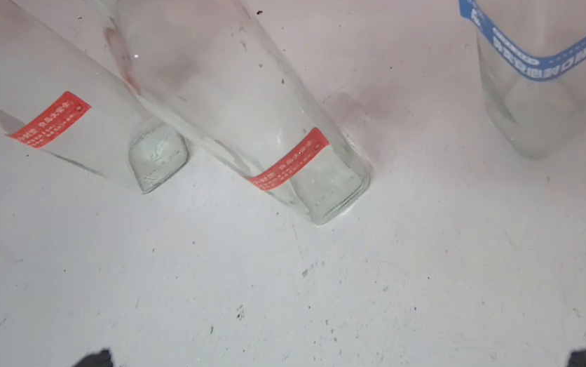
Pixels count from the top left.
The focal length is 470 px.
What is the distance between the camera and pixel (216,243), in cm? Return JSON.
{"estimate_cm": 37.7}

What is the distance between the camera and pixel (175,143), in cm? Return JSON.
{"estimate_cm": 41.2}

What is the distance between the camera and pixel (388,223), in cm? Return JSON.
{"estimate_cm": 32.5}

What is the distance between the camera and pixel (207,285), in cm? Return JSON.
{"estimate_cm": 36.9}

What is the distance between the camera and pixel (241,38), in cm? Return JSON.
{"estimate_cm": 19.1}

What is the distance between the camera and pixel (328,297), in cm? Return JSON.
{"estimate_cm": 32.9}

